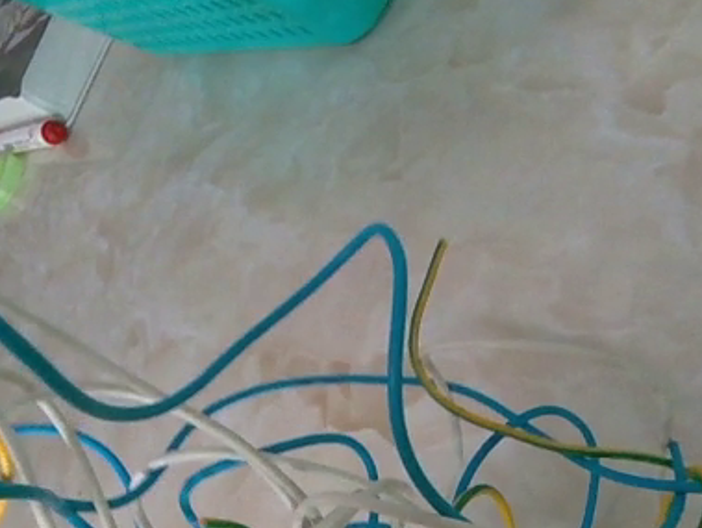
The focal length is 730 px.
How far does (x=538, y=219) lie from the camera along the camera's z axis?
199 millimetres

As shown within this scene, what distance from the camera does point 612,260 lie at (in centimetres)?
17.8

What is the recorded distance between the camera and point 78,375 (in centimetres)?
34.0

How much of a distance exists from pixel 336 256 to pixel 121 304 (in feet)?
0.453

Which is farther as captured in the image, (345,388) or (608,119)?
(345,388)

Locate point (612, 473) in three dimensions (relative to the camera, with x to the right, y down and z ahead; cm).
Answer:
(5.7, 4.5, 15.4)

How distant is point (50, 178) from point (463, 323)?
1.193 feet

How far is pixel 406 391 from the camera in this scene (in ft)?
0.667

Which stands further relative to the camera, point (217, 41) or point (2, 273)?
point (2, 273)

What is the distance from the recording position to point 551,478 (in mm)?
164

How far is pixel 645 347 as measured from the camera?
0.532 ft

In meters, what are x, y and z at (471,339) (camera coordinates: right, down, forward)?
(0.033, 0.021, 0.196)

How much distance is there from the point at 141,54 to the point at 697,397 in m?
0.402

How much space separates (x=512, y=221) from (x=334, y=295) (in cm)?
6.7

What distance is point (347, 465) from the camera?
206 millimetres

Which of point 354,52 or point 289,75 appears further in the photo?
point 289,75

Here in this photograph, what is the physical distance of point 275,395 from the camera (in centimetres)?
24.1
